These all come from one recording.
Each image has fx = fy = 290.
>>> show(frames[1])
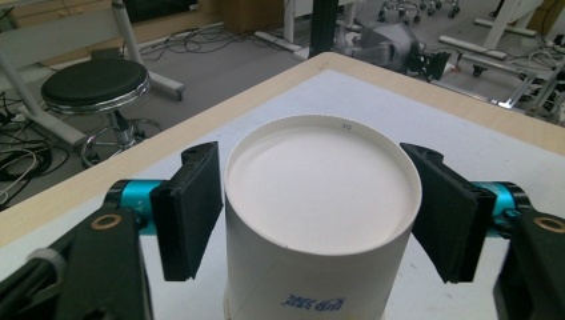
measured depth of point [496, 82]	1.9 metres
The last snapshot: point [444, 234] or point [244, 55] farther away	Point [244, 55]
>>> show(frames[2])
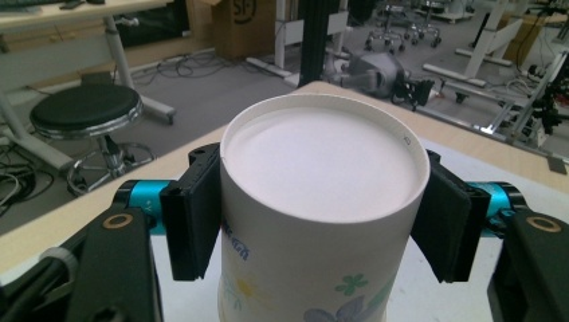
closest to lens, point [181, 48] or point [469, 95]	Point [469, 95]
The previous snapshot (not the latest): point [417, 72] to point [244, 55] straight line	1.2 metres
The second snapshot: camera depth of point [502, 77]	2.5 metres
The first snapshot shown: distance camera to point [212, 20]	2.6 metres
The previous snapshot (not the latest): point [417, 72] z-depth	1.8 metres
